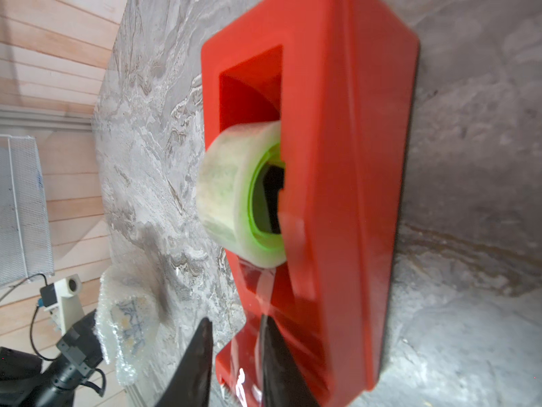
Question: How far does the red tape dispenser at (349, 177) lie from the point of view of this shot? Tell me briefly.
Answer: I'd estimate 7.6 centimeters.

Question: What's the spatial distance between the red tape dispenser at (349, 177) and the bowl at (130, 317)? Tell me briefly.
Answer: It's about 31.4 centimeters.

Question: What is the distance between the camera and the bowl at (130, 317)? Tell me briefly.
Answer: Looks like 26.8 centimeters.

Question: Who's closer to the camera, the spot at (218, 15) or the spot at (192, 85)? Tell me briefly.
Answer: The spot at (218, 15) is nearer.

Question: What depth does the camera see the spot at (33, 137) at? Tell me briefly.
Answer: It's about 52.3 centimeters away.

